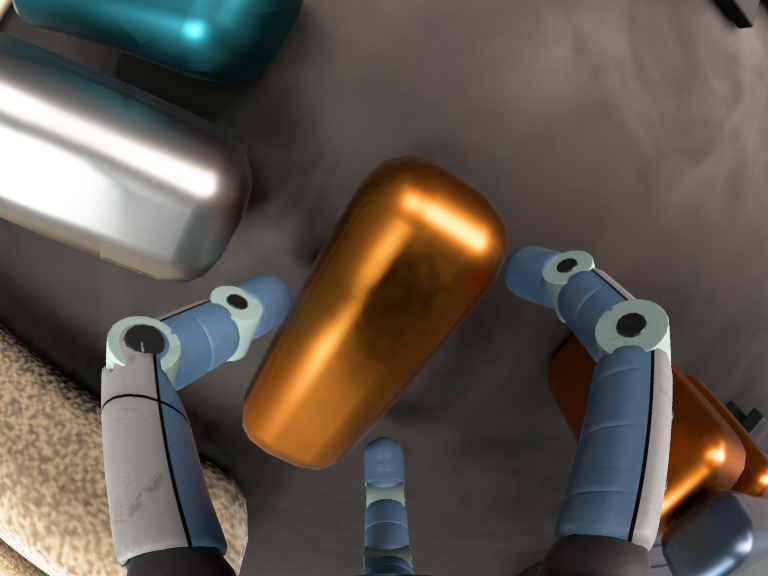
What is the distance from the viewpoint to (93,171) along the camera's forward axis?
0.067m

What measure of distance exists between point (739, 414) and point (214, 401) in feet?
1.225

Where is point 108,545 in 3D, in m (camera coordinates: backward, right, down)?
(-0.105, -0.130, 0.122)

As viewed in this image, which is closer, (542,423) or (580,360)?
(580,360)

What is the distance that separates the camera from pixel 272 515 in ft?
0.754

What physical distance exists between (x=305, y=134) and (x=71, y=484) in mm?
200

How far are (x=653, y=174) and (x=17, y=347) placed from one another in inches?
14.62

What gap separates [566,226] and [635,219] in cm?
3.8

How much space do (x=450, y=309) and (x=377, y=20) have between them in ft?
0.345

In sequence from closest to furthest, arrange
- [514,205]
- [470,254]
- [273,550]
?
[470,254], [514,205], [273,550]

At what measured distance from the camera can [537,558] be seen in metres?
0.274

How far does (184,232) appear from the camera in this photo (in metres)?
0.087

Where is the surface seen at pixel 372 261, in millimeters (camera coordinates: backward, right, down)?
(-94, -3, -7)

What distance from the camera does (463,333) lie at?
0.159 metres

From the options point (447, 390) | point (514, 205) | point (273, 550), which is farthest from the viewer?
point (273, 550)

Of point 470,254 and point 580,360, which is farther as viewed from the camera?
point 580,360

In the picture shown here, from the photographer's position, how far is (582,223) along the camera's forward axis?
0.450ft

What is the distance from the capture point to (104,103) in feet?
0.212

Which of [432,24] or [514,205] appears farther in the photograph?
[514,205]

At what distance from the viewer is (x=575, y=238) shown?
0.140 meters

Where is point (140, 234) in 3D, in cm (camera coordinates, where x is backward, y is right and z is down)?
(-8.1, -6.5, -1.4)

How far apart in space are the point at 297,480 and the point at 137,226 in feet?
0.624

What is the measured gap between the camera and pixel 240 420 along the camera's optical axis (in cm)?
18.5
